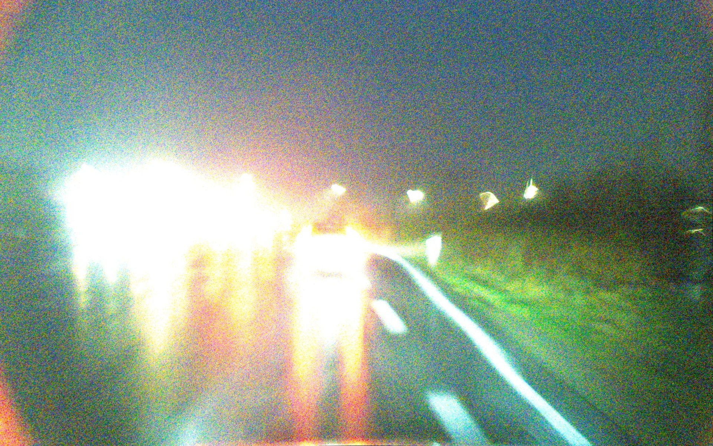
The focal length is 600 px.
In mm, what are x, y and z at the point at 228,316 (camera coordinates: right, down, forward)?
(-2131, 1466, 9526)

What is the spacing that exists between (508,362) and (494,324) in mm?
2462

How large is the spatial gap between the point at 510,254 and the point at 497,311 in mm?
13171

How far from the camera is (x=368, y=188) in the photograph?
60235 millimetres

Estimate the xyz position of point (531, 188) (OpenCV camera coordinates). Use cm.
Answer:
(722, -124, 2560)

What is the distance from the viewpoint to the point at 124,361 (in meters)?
6.55

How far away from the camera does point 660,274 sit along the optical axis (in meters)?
13.3

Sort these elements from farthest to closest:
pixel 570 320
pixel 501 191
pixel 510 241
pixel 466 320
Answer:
pixel 501 191 → pixel 510 241 → pixel 570 320 → pixel 466 320

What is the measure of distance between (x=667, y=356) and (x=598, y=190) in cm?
835

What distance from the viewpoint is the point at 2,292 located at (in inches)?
455

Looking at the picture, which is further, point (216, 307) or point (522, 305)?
point (522, 305)

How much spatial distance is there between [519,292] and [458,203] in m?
21.2

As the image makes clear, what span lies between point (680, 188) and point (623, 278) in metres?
2.46

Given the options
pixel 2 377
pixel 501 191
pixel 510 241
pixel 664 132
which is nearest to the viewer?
pixel 2 377

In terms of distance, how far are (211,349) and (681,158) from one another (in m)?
12.0

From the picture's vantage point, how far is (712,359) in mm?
7515

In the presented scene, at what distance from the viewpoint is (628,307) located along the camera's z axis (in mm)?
11323

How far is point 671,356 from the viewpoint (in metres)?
7.48

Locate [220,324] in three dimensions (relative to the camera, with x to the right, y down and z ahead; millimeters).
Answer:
(-2061, 1451, 8712)

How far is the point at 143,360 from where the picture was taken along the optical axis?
6.43 m

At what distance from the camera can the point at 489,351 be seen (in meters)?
7.22

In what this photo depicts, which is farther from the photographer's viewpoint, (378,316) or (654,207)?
(654,207)

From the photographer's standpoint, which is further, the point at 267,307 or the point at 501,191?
the point at 501,191
